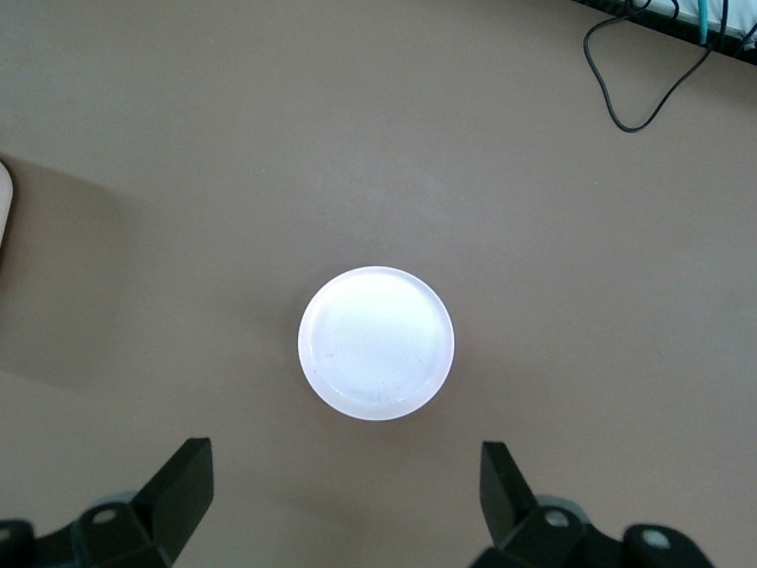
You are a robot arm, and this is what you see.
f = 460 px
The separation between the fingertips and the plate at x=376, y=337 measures 15 inches.
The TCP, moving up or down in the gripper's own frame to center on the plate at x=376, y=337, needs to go 2 inches down.
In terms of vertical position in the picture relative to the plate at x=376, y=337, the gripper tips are further down.
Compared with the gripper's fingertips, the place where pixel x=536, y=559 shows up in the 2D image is lower.
